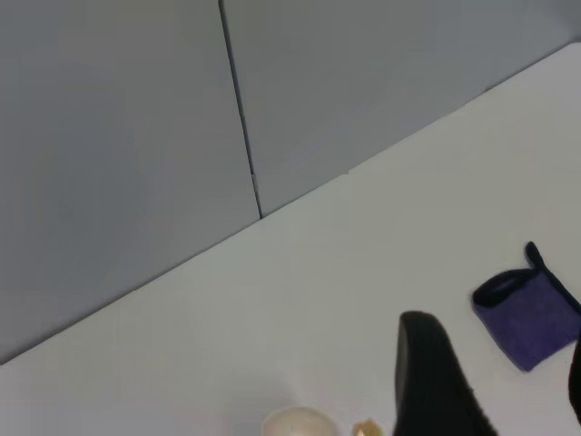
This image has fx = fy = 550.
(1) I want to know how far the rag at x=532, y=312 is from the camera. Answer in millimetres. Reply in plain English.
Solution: The scene depth at the rag at x=532, y=312 is 699 millimetres.
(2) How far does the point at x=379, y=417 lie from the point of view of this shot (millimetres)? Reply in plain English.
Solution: The range from the camera to the point at x=379, y=417 is 656 millimetres.
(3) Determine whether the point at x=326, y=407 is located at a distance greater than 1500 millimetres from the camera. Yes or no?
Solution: No
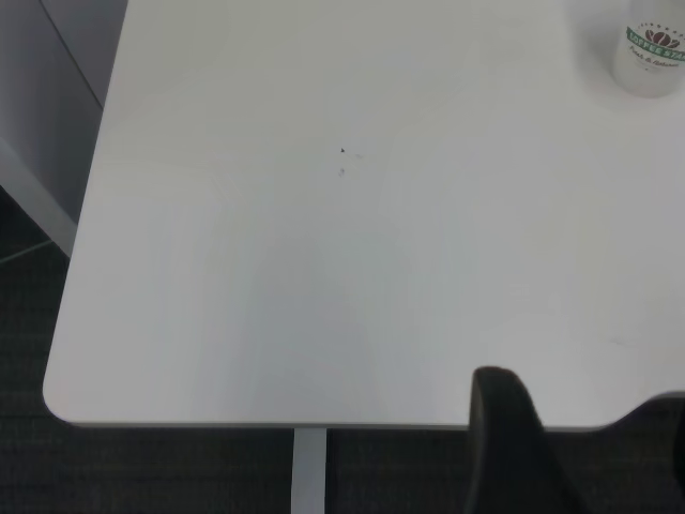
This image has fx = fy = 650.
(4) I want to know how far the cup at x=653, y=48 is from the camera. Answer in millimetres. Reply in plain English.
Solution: The scene depth at the cup at x=653, y=48 is 534 millimetres.
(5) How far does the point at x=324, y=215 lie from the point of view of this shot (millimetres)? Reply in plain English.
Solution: The range from the camera to the point at x=324, y=215 is 537 millimetres.
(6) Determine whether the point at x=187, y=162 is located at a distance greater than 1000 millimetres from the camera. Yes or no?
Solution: No
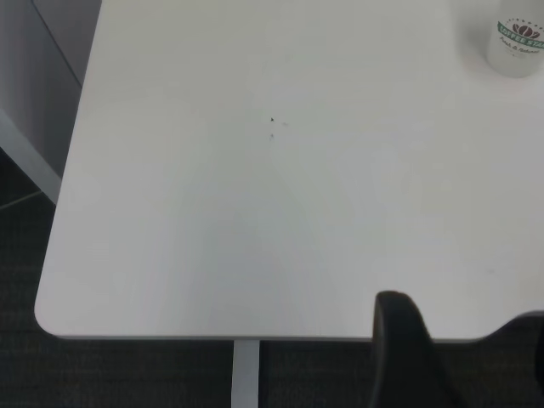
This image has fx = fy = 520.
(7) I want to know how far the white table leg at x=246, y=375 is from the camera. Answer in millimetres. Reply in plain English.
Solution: The scene depth at the white table leg at x=246, y=375 is 1202 millimetres.
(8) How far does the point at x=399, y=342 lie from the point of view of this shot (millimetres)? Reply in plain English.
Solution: The range from the camera to the point at x=399, y=342 is 100 millimetres.
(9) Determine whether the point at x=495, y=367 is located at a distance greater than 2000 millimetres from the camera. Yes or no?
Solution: No
